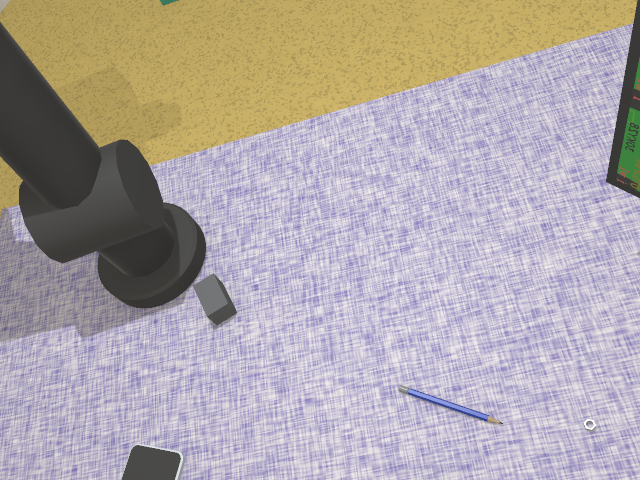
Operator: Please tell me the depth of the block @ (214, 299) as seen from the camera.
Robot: 78.4 cm.
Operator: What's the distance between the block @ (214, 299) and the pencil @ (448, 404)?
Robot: 30.0 cm.
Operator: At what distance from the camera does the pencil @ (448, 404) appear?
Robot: 67.1 cm.
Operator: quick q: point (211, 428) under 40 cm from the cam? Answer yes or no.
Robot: No.
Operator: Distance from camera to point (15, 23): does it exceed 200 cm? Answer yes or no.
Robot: Yes.
